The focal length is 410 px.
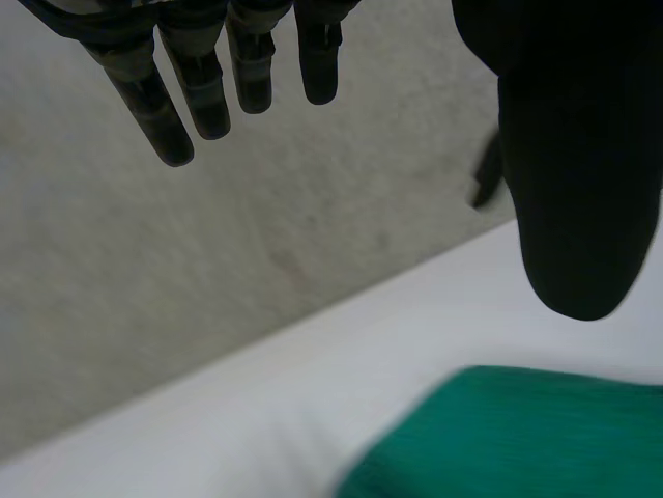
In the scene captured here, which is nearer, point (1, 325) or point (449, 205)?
point (1, 325)

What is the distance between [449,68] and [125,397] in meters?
0.788

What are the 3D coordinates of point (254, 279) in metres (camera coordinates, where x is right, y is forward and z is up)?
(-0.124, 0.649, -0.043)

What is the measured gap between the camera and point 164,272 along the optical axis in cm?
59.9

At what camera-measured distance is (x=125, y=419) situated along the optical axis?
1.767ft

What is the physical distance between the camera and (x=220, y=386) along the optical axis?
541mm

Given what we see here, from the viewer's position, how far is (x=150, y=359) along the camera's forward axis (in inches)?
23.44

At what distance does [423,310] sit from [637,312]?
241mm

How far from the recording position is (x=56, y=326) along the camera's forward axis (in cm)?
55.0

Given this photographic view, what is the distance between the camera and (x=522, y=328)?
0.440 meters

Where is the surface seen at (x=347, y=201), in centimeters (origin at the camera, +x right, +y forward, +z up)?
(2.6, 70.5, 8.8)

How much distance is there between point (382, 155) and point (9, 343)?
62.5cm

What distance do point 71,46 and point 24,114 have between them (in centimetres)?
11.2

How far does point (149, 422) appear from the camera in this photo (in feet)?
1.664

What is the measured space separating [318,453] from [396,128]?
0.568m

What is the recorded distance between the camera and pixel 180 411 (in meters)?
0.510

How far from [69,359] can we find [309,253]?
1.235ft

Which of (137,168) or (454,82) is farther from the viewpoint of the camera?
(454,82)

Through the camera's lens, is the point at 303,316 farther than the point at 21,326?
Yes

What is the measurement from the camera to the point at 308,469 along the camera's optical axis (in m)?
0.340

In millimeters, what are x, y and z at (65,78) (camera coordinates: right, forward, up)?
(-360, 543, 235)
